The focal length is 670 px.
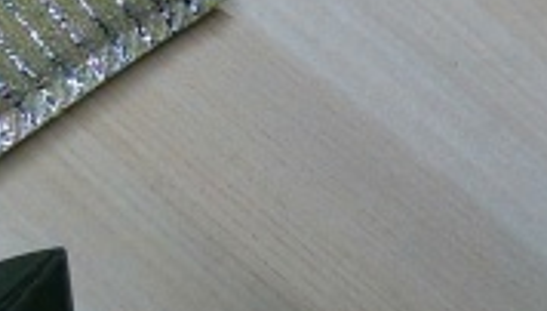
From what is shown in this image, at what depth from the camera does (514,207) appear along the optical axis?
5.80 inches

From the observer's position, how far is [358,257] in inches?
5.79

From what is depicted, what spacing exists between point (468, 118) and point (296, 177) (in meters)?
0.042

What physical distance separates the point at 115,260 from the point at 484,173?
86 mm

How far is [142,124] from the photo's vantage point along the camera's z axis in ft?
0.529

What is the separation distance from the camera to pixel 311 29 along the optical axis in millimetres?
166

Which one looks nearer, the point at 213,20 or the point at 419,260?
the point at 419,260

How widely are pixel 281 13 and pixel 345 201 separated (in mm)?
50

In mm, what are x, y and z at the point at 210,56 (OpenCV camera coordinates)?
(-15, -23, 165)

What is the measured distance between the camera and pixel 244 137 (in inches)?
6.23

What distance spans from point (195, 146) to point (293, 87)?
0.088 feet

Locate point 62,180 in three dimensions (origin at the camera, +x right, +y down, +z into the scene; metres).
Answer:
(-0.048, 0.006, 0.158)

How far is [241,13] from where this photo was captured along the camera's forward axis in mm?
169

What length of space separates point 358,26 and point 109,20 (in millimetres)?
60

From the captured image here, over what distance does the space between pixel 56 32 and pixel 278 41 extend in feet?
0.177

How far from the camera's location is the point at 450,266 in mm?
145

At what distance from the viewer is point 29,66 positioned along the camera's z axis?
6.60 inches

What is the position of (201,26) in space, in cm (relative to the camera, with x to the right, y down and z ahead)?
(-1.7, -3.1, 16.8)

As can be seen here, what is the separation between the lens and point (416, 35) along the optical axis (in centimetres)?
16.3

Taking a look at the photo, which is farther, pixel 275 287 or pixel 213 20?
pixel 213 20
